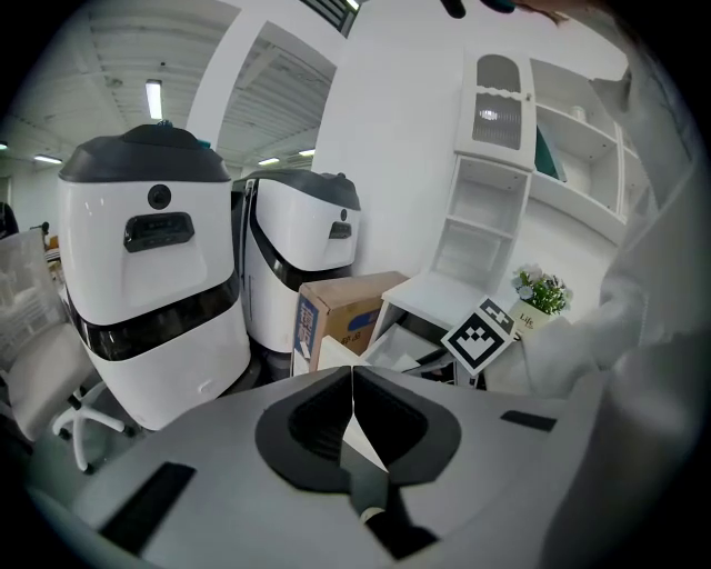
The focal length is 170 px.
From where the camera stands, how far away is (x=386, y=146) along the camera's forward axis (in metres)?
0.846

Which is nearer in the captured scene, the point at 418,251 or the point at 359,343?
the point at 359,343

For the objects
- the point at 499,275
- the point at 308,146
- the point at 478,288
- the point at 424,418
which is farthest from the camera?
the point at 308,146

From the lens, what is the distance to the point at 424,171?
0.760 metres

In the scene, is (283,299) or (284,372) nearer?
(283,299)

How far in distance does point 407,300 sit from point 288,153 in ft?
16.470

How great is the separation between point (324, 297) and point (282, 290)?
26.6 cm

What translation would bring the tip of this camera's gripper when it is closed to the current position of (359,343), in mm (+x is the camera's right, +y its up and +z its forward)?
(21, -173, 515)

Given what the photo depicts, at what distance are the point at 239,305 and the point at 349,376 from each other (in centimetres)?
62.6

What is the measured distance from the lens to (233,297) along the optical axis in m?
0.510

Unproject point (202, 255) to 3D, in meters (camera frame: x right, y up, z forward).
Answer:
(-0.401, 0.082, 0.359)

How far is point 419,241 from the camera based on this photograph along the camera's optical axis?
0.869 m

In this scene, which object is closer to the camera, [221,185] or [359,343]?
[221,185]

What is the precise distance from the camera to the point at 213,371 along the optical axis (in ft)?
1.466

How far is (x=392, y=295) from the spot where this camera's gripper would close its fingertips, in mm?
303

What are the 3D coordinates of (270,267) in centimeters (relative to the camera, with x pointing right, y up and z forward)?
(-32.4, 7.2, 62.8)

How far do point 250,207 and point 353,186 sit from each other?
0.474 m

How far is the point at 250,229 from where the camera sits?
63.5cm

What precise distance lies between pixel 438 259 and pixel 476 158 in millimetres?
481

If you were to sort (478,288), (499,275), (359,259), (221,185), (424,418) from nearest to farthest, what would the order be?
(424,418) < (221,185) < (499,275) < (478,288) < (359,259)

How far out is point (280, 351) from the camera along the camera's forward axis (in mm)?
748

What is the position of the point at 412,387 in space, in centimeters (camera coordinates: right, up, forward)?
(3.1, -5.2, 7.4)

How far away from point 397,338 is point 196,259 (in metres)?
0.616

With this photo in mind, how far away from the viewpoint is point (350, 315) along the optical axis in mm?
509

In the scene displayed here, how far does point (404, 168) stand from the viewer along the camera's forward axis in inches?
32.27

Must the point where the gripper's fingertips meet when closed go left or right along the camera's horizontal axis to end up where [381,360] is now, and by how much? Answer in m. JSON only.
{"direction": "right", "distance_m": 0.077}

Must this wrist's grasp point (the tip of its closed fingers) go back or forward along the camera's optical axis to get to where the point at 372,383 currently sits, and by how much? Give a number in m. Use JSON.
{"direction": "back", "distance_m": 0.027}
